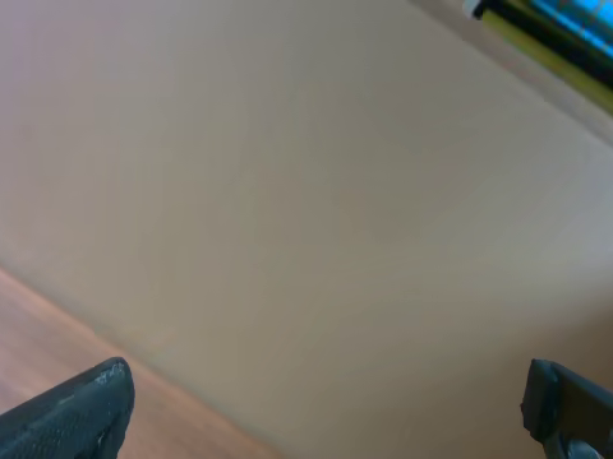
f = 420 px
So how far away from us is point column 534, row 165 in this picture, in millimetres?
Answer:
609
Tell me how far into the scene point column 78, row 77 sits, measured from the camera. [millimetres]
Answer:
694
Let me check the distance from the beige wall near column 313, row 191 to point column 534, row 165. [millimetres]
Answer:
344
What's the z-distance of the beige wall near column 313, row 191 from the camera, in millimetres?
Answer:
665
Is point column 359, row 92 at less than 1000 mm from the camera? Answer yes or no.
Answer:
Yes
distance camera point column 354, row 369
[millimetres]
Answer:
699
Depth check: which is nearer the camera, point column 90, row 241 or point column 537, row 409?
Answer:
point column 537, row 409
